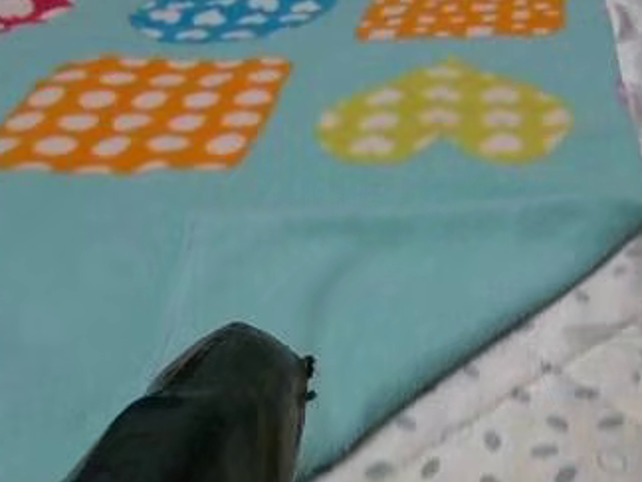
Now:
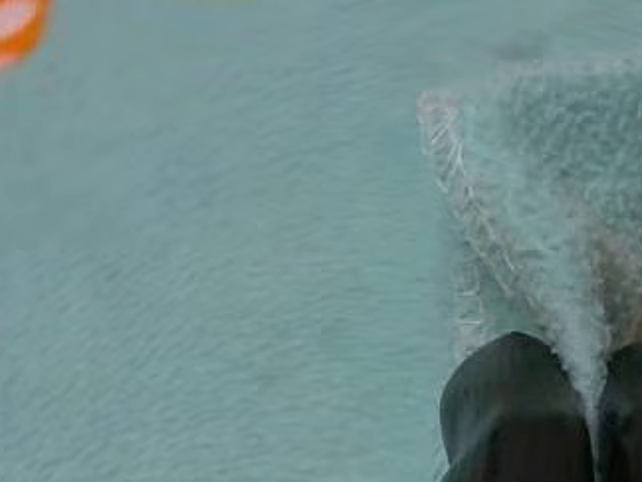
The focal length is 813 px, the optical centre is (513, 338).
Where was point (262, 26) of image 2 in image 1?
[373, 185]
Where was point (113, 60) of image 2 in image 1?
[283, 182]
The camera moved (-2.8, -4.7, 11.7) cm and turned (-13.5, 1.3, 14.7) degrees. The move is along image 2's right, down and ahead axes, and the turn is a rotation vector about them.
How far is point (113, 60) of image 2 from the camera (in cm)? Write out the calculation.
In image 1: (283, 182)
Lens distortion: small
Corrected for the turn = (283, 182) rotated by (13.5, -1.3, -14.7) degrees = (186, 44)
Disparity in x = 186 − 113 = 73 px
Pixels from centre = 186 − 513 = -327 px
Depth = (focal length × move right − pixels from centre × move ahead) ÷ disparity = (813 × (-2.8) − (-327) × 11.7) ÷ 73 = (-2276.4 − (-3825.9)) ÷ 73 = 1549.5 ÷ 73 = 21.2 cm
